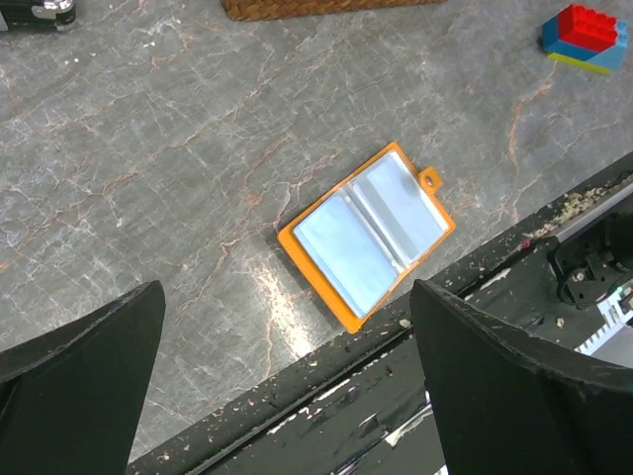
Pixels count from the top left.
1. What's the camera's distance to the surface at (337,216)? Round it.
The z-distance from the camera to the surface at (337,216) is 14 inches.
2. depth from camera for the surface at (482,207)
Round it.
The distance from the camera to the surface at (482,207) is 18 inches.
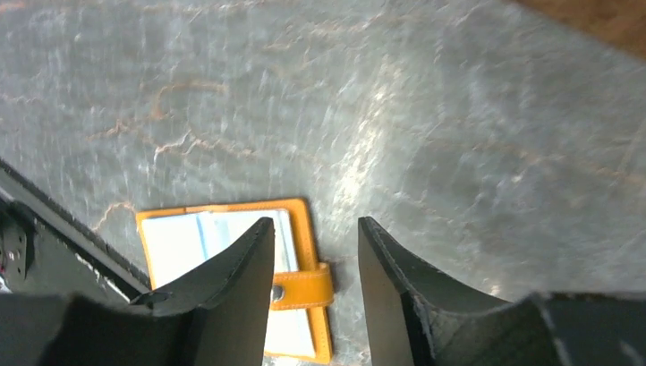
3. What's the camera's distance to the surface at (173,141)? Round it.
The z-distance from the camera to the surface at (173,141) is 11 inches.
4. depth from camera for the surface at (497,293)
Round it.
The distance from the camera to the surface at (497,293) is 7 inches.
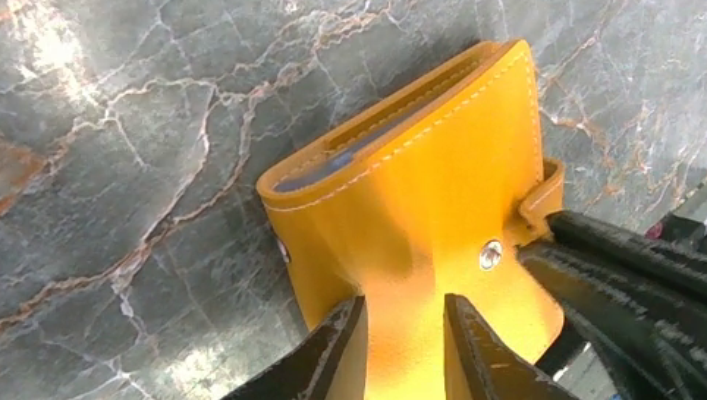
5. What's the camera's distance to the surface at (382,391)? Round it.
The z-distance from the camera to the surface at (382,391) is 6 inches.
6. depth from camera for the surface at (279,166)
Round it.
The distance from the camera to the surface at (279,166) is 5 inches.
